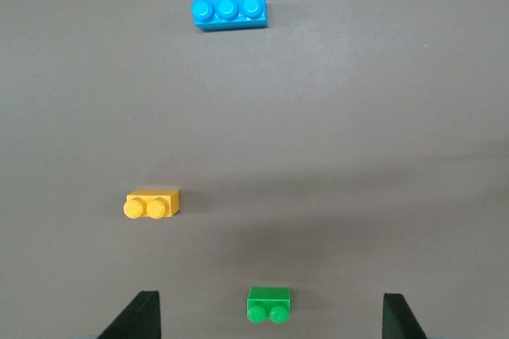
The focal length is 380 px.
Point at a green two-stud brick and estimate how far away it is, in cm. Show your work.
Position in the image: (270, 304)
Endpoints: (247, 304), (290, 306)
Size in the image = sqrt((290 - 247)^2 + (306 - 304)^2) = 43 px
Real size: about 6.3 cm
Depth = focal length * real size / size in the image = 380 * 6.3 / 43 = 55.7 cm
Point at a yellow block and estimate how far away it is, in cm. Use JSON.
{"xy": [152, 203], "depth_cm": 51.9}
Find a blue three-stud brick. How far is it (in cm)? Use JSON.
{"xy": [231, 13], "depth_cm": 48.3}
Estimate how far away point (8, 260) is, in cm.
58.3
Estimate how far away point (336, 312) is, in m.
0.60
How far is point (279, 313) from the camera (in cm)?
54.1
